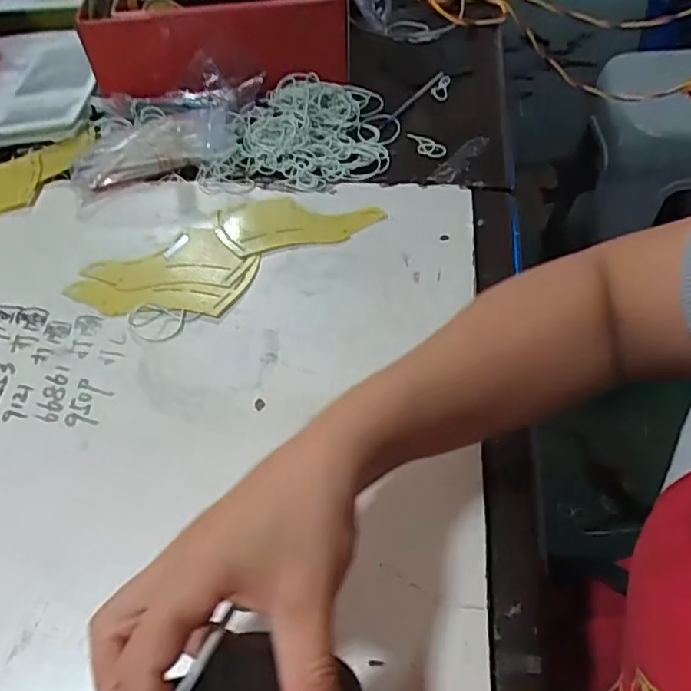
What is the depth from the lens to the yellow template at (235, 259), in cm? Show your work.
Edge pixels: (105, 315), (372, 208)
Real size across the line of sight: about 24.3 cm
Size in the image = sqrt((372 - 105)^2 + (315 - 208)^2) = 288 px
Focal length: about 610 px
Depth = focal length * real size / size in the image = 610 * 24.3 / 288 = 51.5 cm
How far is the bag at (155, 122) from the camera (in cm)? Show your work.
Edge pixels: (72, 180), (263, 73)
Real size across the line of sight: about 21.9 cm
Size in the image = sqrt((263 - 72)^2 + (180 - 73)^2) = 219 px
Depth = focal length * real size / size in the image = 610 * 21.9 / 219 = 61.0 cm
